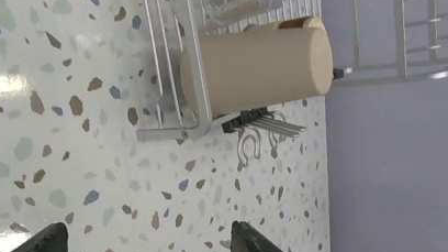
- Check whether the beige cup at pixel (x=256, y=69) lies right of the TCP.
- yes
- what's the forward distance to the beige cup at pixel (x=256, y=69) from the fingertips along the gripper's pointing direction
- ~23.8 cm
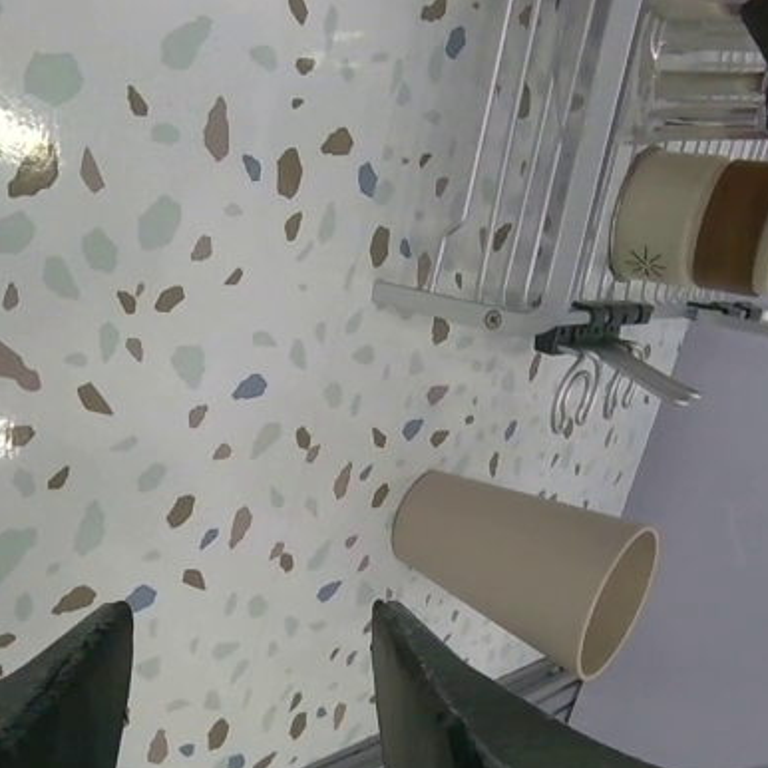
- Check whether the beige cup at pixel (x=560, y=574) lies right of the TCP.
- yes
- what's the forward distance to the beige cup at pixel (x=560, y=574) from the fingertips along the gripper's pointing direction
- ~14.0 cm
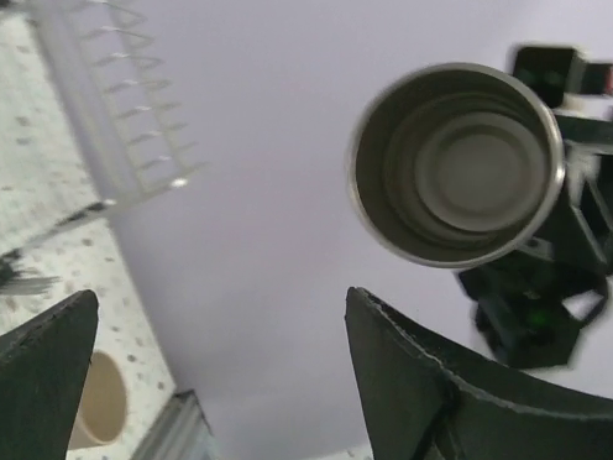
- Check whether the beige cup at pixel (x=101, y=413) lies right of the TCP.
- no
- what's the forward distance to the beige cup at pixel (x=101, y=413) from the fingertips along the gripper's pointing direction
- ~9.1 cm
